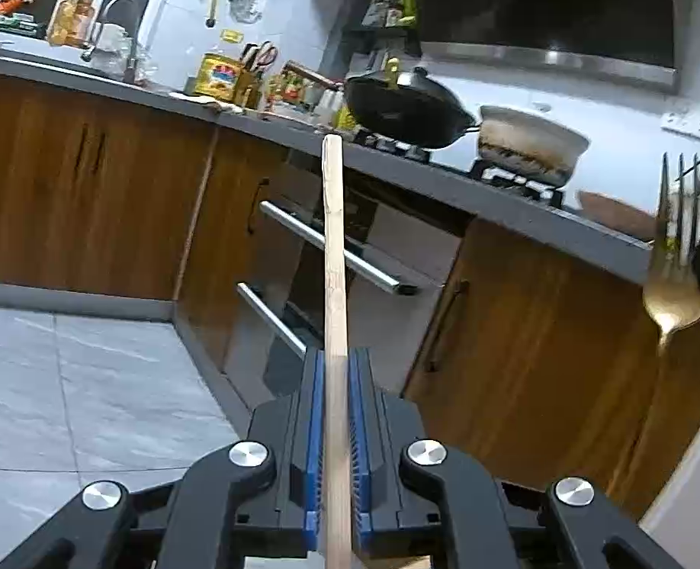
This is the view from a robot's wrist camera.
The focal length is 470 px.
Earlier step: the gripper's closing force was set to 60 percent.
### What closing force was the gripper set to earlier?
It was set to 60 percent.

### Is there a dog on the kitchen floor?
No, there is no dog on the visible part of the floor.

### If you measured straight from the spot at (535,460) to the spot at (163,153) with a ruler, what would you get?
132.1 cm.

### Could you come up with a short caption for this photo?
A robot's-eye view of a kitchen from behind a pair of gripper jaws.

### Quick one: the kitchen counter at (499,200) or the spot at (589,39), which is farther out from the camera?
The spot at (589,39).

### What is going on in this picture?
A dark gripper with blue-lined jaws holds a slim, pale wooden piece upright in a tilted view of a kitchen with brown cabinets, pots on a stove and a gold-colored fork at the right.

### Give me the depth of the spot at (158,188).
139.1 cm.

